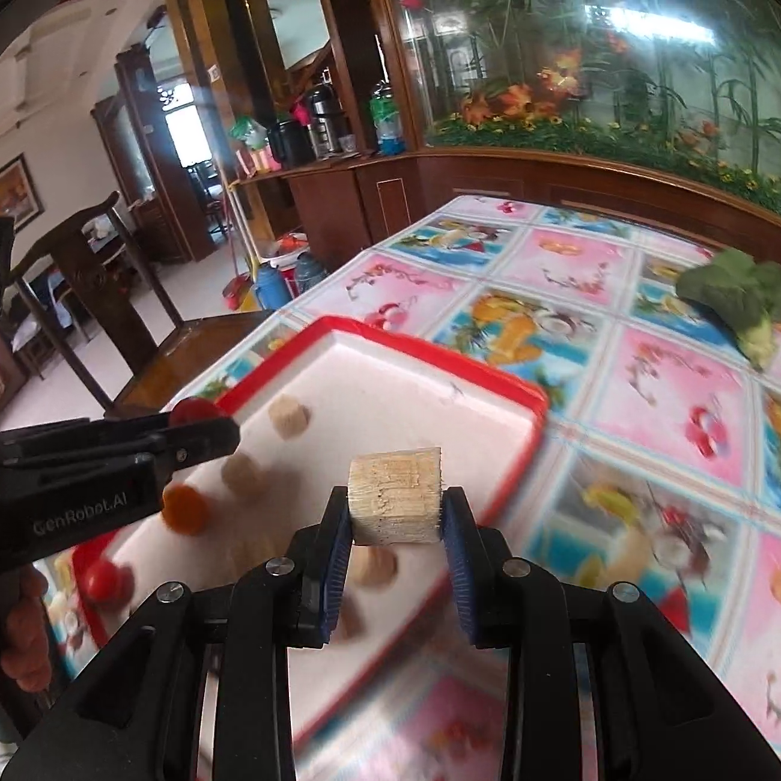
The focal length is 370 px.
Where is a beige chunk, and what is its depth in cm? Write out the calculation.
Pixel: (391, 489)
Edges: (348, 498), (441, 494)
Span in the image = √((441 - 348)² + (498 - 494)²) = 93 px
Actual span ≈ 2.9 cm
Depth = focal length × actual span / span in the image = 370 × 2.9 / 93 = 11.5 cm
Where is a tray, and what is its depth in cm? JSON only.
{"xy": [374, 388], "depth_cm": 26.7}
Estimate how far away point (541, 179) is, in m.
0.944
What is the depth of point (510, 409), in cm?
22.5
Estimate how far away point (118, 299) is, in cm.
75.9
